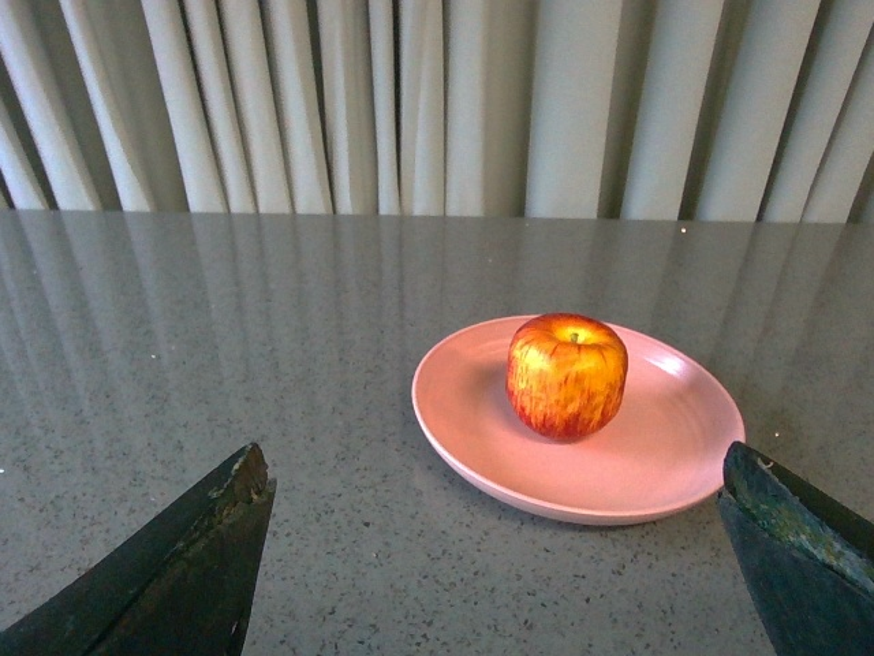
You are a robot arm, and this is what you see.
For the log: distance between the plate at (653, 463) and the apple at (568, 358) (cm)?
8 cm
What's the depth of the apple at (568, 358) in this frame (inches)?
12 in
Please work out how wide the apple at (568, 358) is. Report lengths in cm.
7 cm
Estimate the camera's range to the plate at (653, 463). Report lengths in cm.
31 cm
